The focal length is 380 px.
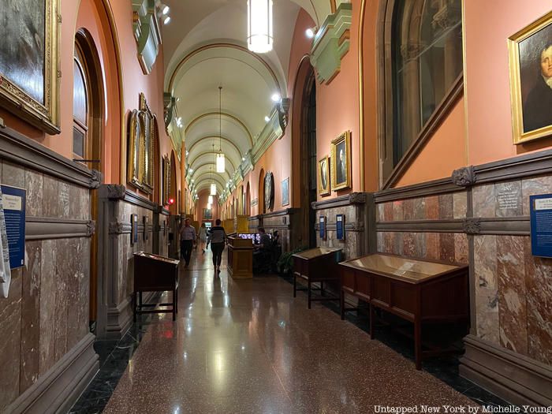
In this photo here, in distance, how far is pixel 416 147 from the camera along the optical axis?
4809 mm

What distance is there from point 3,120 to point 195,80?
1227 centimetres

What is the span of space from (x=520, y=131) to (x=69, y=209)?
3.55 meters

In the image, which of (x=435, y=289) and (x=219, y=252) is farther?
(x=219, y=252)

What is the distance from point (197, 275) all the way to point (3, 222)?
8918 mm

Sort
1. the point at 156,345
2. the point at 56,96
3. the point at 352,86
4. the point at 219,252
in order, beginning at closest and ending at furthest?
the point at 56,96
the point at 156,345
the point at 352,86
the point at 219,252

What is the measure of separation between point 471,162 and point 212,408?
2.94 metres

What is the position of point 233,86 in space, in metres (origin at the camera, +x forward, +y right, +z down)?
(14.72, -1.67, -4.69)

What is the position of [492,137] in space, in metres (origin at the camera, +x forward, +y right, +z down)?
(3.14, 1.79, -0.57)

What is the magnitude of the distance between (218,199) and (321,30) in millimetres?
38727

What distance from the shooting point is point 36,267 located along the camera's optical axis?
98.1 inches

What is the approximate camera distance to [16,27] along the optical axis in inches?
85.7

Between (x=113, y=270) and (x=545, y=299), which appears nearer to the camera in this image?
(x=545, y=299)

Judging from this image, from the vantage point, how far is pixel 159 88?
9258 millimetres

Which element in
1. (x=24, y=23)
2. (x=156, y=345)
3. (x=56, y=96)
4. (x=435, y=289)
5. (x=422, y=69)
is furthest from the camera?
(x=422, y=69)

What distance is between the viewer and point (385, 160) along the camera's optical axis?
5.71 meters

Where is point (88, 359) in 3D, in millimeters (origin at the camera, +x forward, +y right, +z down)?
(3324, -1643, 1335)

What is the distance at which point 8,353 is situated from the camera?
2.08m

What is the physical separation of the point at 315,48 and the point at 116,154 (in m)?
4.21

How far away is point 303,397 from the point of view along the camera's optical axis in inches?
114

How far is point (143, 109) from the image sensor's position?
256 inches

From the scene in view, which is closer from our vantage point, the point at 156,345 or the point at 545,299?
the point at 545,299

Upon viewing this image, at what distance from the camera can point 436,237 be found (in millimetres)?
4176
